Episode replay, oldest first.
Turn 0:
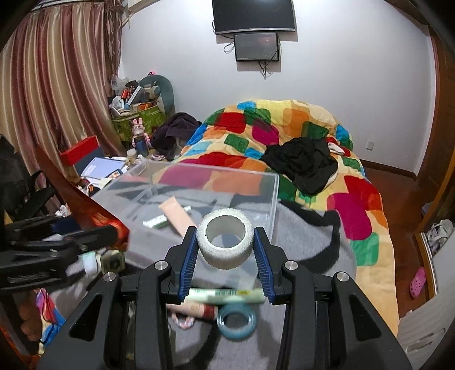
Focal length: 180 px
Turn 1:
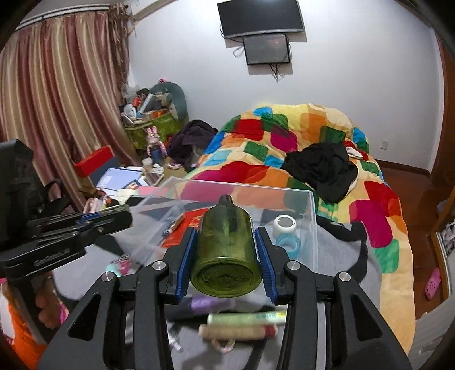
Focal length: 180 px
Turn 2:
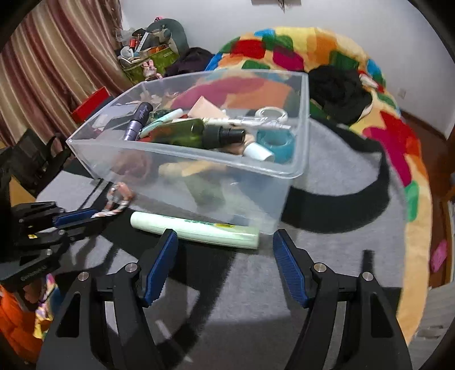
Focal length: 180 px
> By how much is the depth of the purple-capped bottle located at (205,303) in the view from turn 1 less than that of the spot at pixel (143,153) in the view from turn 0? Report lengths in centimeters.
97.1
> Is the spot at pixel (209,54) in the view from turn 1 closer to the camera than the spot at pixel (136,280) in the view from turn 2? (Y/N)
N
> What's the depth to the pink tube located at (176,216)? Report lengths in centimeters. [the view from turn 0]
26.1
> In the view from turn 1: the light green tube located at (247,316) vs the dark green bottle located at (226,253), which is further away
light green tube
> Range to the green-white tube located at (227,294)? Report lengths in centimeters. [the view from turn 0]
16.0
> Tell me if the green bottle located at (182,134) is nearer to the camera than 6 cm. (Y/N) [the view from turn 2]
N
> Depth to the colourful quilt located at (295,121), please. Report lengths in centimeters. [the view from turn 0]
76.5
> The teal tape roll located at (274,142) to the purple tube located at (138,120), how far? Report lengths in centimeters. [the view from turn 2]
19.5
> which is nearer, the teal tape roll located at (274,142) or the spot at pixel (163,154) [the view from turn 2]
spot at pixel (163,154)
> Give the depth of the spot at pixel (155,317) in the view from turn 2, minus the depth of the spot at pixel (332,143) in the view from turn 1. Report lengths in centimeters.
-60.6
